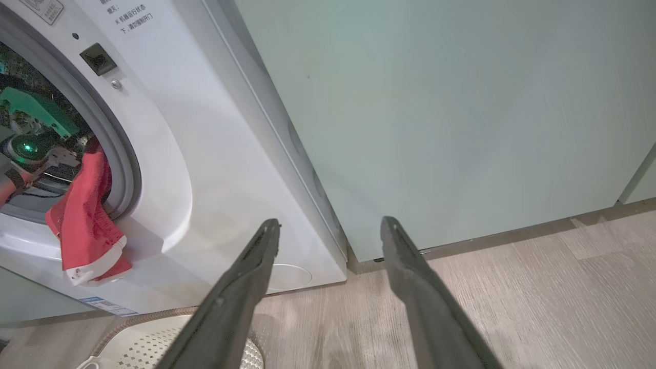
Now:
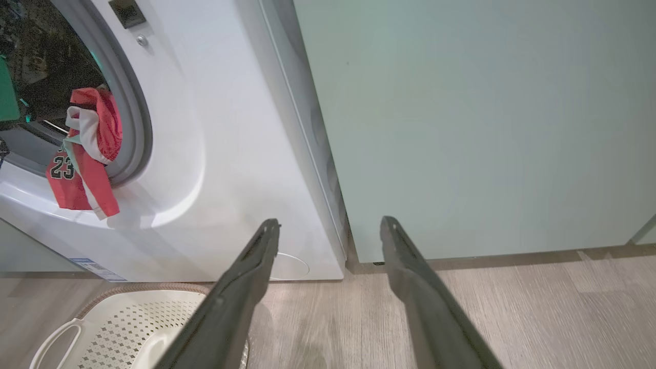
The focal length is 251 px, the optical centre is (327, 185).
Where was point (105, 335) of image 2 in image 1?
[123, 368]
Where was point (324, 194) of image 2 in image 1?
[312, 201]
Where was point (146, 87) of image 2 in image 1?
[126, 126]
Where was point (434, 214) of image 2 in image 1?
[421, 205]
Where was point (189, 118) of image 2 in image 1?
[171, 149]
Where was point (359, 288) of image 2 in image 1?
[363, 287]
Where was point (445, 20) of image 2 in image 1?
[389, 25]
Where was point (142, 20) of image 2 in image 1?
[113, 66]
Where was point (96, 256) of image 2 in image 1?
[104, 293]
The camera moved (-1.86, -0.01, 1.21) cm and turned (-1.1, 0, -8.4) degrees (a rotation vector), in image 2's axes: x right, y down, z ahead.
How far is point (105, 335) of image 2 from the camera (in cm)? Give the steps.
In image 1: (123, 368)
Lens distortion: too large to triangulate
Depth ~ 43.4 cm
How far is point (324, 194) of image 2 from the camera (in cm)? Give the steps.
In image 1: (312, 201)
Lens distortion: small
Without the rotation = (312, 201) rotated by (1.1, 0, 8.4) degrees = (310, 194)
Disparity in x = 310 - 324 = -14 px
Pixels from centre = 310 - 327 = -17 px
Depth = (focal length * move right - pixels from centre * move ahead) / disparity = (251 * (-1.86) - (-17) * 1.21) / (-14) = (-466.86 - (-20.57)) / (-14) = -446.29 / (-14) = 31.9 cm
